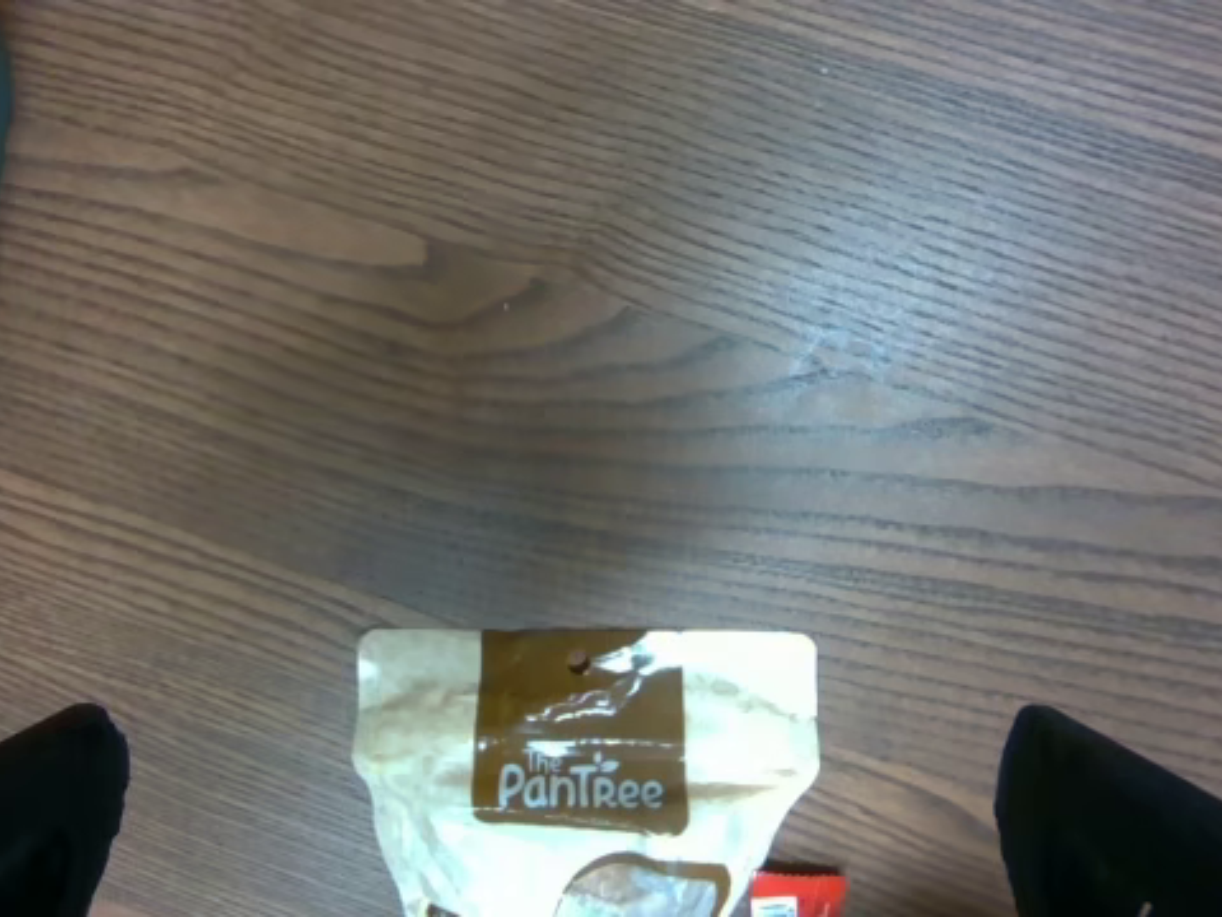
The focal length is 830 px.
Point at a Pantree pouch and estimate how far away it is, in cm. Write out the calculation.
Position in the image: (586, 760)
Edges: (362, 774), (815, 774)
Apparent span = 815 − 362 = 453 px
Actual span ≈ 15.9 cm
Depth = focal length × actual span ÷ apparent span = 830 × 15.9 ÷ 453 = 29.1 cm
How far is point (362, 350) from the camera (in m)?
0.276
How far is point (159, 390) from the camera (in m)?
0.286
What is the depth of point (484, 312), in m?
0.269
